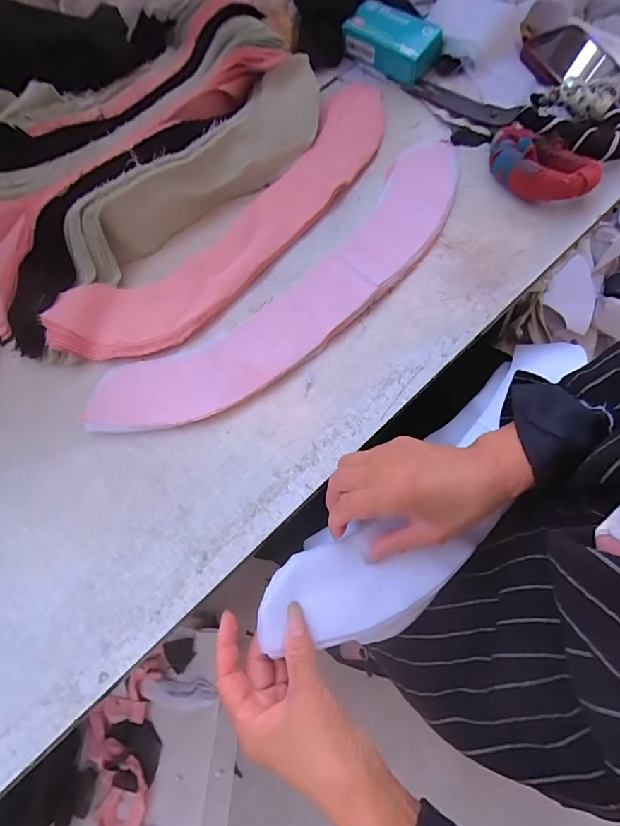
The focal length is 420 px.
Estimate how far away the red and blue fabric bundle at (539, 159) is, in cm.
41.8
